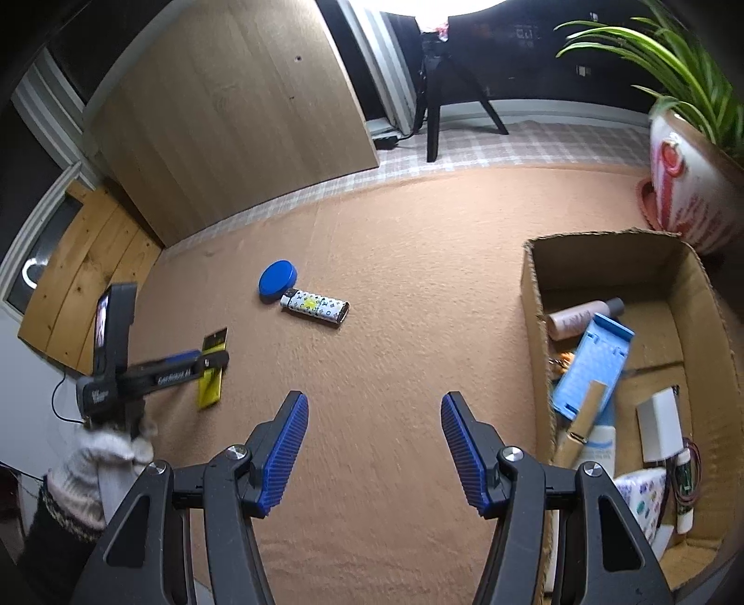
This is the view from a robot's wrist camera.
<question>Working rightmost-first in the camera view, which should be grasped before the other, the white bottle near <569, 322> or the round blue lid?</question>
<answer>the white bottle</answer>
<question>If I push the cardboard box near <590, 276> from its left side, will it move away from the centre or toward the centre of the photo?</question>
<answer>away from the centre</answer>
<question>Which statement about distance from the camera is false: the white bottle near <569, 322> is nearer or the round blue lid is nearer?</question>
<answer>the round blue lid is nearer</answer>
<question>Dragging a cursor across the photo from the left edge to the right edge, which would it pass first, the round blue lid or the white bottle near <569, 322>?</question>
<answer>the round blue lid</answer>
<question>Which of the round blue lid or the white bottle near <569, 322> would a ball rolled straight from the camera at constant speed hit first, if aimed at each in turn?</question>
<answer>the white bottle</answer>
